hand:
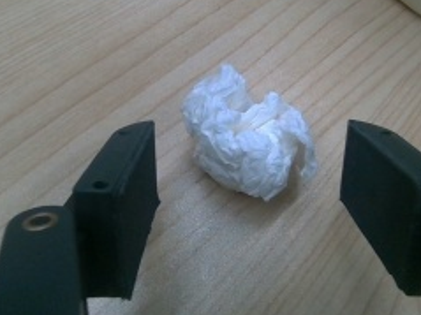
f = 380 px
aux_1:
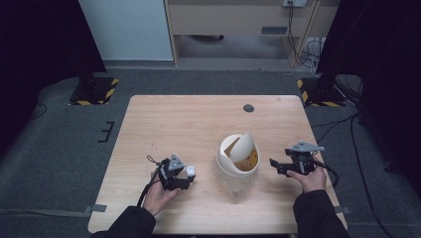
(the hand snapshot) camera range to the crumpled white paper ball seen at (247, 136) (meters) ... 0.089
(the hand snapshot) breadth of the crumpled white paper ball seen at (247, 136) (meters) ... 0.031
